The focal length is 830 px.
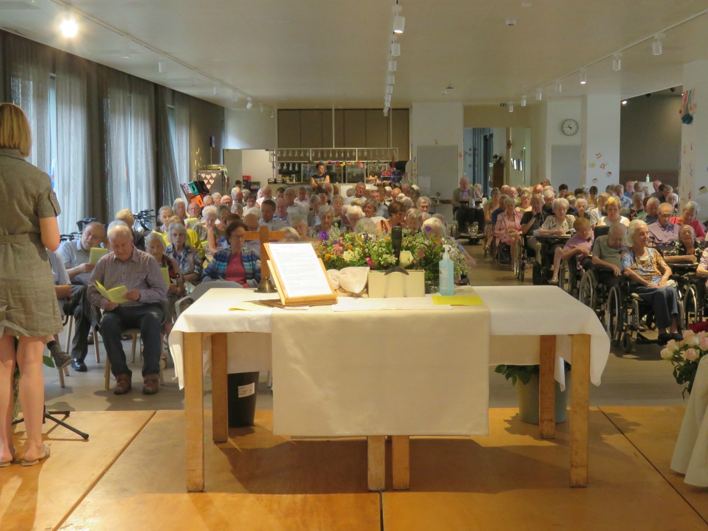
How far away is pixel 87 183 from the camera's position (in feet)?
38.4

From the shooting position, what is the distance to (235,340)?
4.03 meters

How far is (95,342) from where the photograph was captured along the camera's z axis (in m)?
6.40

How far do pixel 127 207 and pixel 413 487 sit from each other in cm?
1092

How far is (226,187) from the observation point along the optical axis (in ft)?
58.9

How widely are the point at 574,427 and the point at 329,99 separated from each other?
1566 centimetres

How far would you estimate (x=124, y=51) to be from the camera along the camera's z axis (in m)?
10.8

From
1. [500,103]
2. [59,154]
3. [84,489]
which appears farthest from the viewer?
[500,103]

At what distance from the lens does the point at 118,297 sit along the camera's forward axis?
555 cm

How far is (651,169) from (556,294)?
70.0 feet

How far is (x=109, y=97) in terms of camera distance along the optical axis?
1273cm

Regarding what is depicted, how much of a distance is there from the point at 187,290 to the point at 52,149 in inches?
185

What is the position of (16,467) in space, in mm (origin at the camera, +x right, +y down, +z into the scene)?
(-1519, 908, 3785)

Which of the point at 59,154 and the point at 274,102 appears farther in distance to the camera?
the point at 274,102

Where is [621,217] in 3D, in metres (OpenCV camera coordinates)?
(3.05, -0.55, 9.31)

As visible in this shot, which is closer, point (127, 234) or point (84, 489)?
point (84, 489)

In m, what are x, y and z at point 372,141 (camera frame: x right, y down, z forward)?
(0.49, -3.25, 21.59)

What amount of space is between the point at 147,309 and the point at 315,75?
861cm

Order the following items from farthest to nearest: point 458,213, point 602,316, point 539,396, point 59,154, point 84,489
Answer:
point 458,213 > point 59,154 > point 602,316 > point 539,396 > point 84,489

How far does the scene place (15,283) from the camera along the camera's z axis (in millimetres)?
3611

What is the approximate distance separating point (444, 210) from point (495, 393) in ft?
47.4

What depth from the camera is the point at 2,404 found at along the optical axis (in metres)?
3.73

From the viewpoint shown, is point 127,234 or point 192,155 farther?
point 192,155
